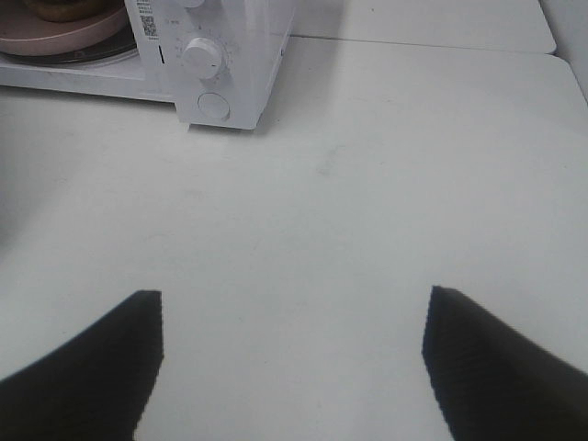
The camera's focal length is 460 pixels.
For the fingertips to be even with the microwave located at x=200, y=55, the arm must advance 372 mm.
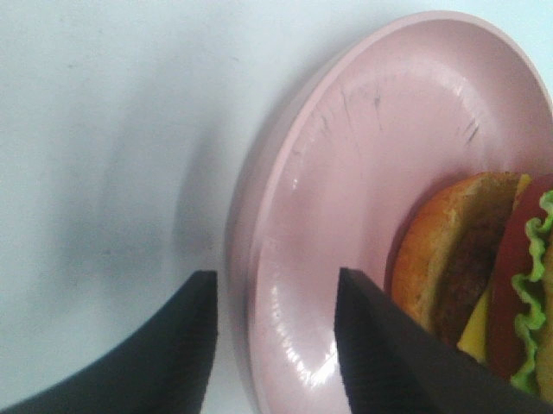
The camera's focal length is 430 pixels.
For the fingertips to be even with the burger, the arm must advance 45 mm.
